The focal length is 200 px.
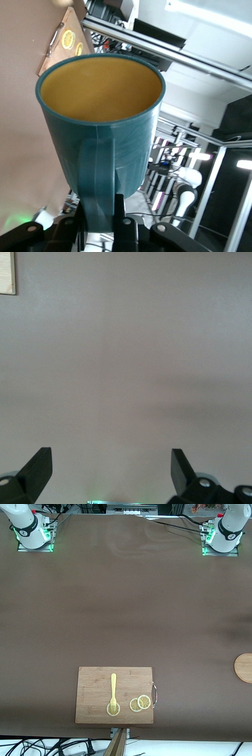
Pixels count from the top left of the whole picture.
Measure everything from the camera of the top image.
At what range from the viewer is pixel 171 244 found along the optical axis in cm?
9.7

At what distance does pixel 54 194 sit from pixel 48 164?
1.544 feet

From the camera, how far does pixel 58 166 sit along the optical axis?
1.201 meters

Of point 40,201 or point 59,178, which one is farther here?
point 59,178

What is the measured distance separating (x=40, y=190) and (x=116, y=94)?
1031 mm

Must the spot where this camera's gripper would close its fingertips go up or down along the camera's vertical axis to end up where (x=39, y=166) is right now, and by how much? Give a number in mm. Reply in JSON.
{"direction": "down", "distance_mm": 117}

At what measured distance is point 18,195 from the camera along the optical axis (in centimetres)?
78.4

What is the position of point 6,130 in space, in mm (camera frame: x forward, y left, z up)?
(548, 336, -12)

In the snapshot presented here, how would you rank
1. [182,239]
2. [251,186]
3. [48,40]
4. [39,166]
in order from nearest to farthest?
1. [182,239]
2. [48,40]
3. [39,166]
4. [251,186]

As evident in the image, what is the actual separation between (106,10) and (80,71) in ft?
2.547

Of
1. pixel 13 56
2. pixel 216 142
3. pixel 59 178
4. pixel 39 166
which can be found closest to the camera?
pixel 13 56

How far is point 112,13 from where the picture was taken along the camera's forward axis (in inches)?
33.16

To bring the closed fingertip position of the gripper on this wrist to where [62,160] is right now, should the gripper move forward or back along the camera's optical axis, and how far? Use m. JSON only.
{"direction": "back", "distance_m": 0.029}

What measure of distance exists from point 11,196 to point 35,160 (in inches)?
6.39

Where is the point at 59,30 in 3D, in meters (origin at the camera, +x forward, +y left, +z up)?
(0.605, 0.203, 0.288)

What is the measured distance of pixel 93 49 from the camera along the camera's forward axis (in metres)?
0.977

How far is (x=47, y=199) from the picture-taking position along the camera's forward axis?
1221mm

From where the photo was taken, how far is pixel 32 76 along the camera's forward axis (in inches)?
22.70

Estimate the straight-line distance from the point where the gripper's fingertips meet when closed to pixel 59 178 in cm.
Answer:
126.4

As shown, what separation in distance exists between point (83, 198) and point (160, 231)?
0.044 m

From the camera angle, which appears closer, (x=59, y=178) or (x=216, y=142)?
(x=59, y=178)

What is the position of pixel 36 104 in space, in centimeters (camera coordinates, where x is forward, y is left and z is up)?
(65.9, 29.8, 7.1)

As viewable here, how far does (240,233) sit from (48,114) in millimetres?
1384

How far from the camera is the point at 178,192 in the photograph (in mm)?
988

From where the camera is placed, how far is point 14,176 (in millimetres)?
693

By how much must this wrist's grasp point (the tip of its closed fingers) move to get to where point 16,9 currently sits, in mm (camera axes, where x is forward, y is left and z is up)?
(261, 215, 315)
